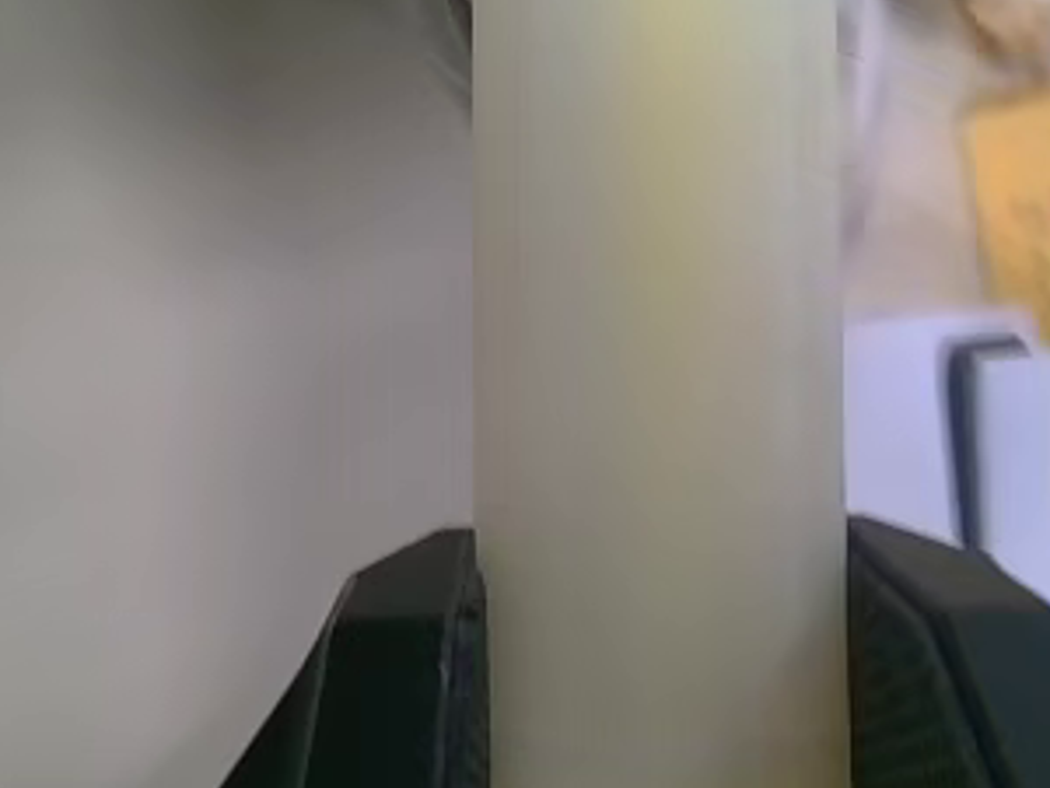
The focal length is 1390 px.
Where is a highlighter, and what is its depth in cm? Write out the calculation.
Position in the image: (659, 236)
Opposite edges: (476, 485), (840, 483)
Size in the image = sqrt((840 - 476)^2 + (485 - 483)^2) = 364 px
Actual size ≈ 2.4 cm
Distance from the camera = focal length * actual size / size in the image = 1390 * 2.4 / 364 = 9.2 cm
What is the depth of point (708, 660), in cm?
8.8
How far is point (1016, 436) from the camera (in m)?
0.338
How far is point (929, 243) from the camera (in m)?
0.403
